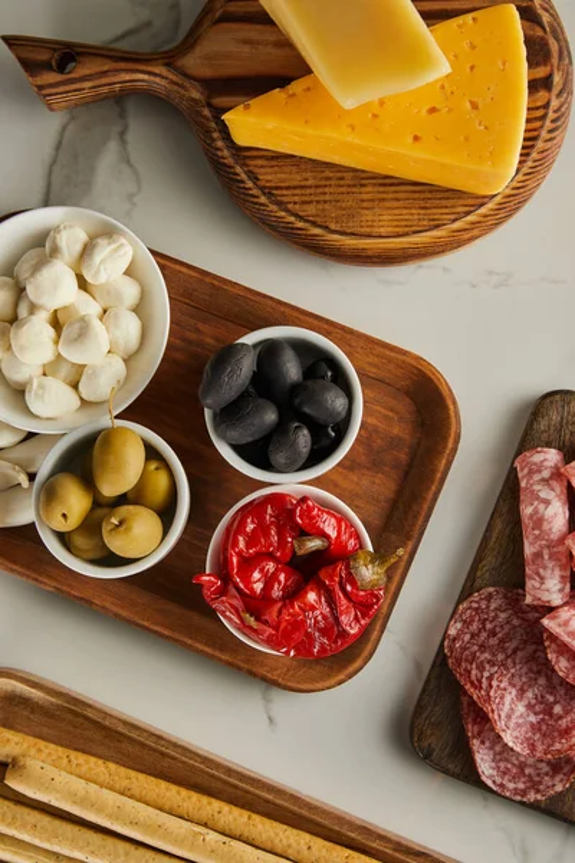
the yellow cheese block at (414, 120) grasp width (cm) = 6.9
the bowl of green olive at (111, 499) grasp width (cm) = 7.1
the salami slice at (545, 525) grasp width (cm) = 2.1
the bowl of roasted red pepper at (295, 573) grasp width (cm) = 7.7
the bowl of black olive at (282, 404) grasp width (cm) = 7.3
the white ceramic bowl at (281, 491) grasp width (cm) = 7.5
